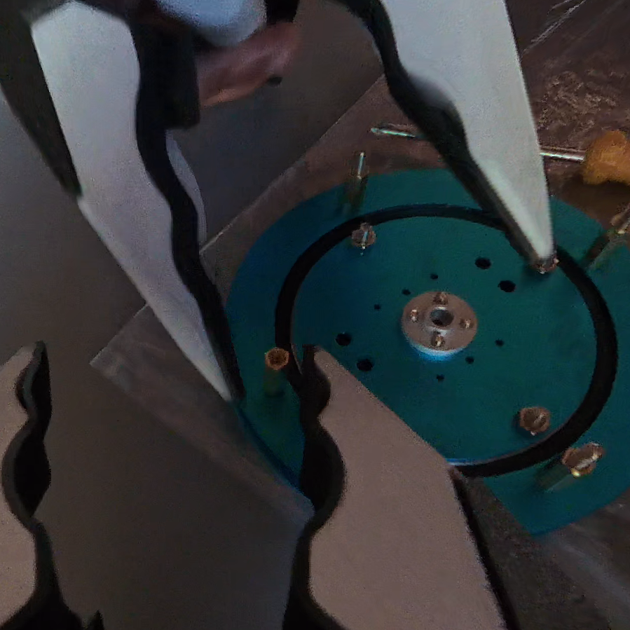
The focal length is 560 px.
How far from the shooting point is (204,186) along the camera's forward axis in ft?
0.770

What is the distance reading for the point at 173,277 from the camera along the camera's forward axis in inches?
5.38

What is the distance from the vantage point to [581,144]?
254 millimetres

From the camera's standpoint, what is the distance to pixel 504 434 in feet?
0.522

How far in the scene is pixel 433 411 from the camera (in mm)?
162

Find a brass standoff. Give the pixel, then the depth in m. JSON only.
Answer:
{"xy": [275, 369], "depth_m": 0.159}

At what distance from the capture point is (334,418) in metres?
0.107

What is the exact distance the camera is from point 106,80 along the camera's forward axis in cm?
13.5
